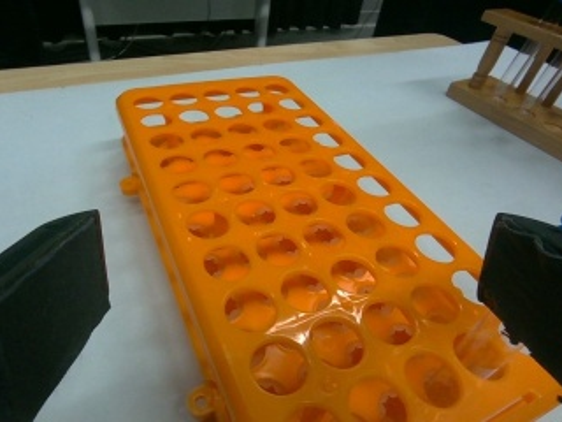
1. Tell me which of the spot at pixel (x=418, y=116) and the spot at pixel (x=97, y=352) is more distant from the lens. Return JSON.
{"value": "spot at pixel (x=418, y=116)"}
2. how far is the spot at pixel (x=111, y=341) from the spot at pixel (x=302, y=370) in real life
Answer in mm. Return JSON.
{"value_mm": 95}
3. How far off is the spot at pixel (x=381, y=43) from whoever took this picture, in mm? Return JSON.
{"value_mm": 588}
4. Checking: how far is the spot at pixel (x=36, y=375) from the spot at pixel (x=381, y=43), in mm? Return JSON.
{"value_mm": 628}
5. closest to cam between the spot at pixel (x=111, y=341) and the spot at pixel (x=322, y=130)? Return JSON.
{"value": "spot at pixel (x=111, y=341)"}
6. Quick check: how far is the spot at pixel (x=322, y=130) from the spot at pixel (x=97, y=352), in mm? Return JSON.
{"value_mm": 170}
7. Tell me if the spot at pixel (x=36, y=375) is nearer to the camera than 30 millimeters. Return JSON.
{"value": false}
